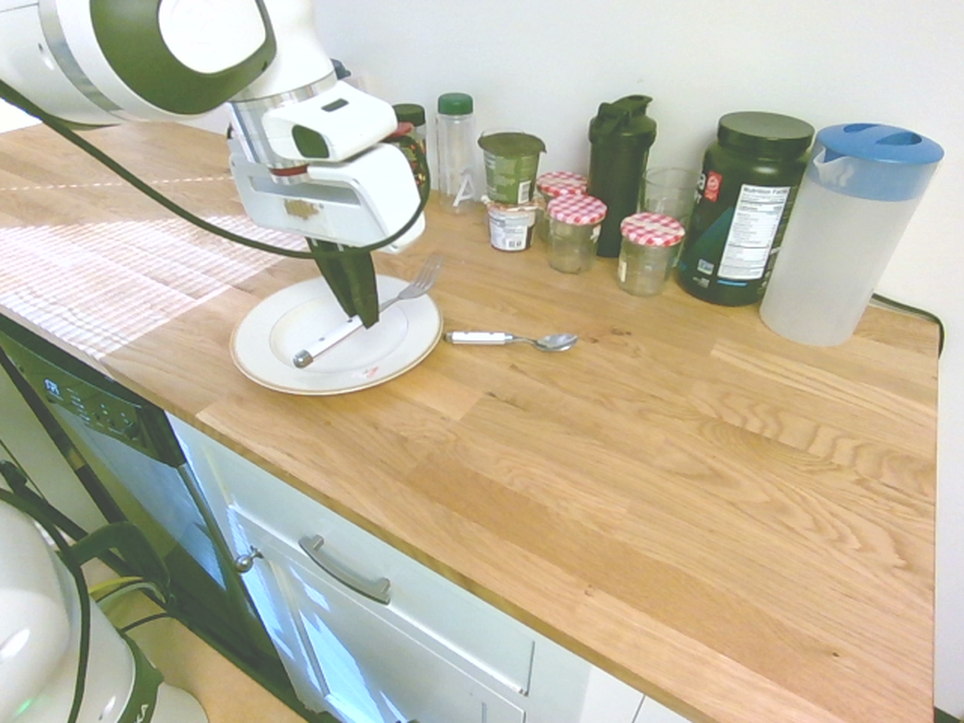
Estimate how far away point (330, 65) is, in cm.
44.2
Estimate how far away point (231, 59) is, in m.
0.346
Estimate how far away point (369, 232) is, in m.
0.466
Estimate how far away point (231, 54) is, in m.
0.346
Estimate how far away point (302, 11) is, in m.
0.409
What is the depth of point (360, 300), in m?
0.546
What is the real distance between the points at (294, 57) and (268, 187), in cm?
13.2
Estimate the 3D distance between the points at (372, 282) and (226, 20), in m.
0.247
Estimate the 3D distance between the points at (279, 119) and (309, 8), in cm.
7.9
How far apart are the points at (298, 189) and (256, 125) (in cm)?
6.8
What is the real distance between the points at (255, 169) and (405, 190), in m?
0.154
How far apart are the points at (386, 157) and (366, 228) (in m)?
0.057
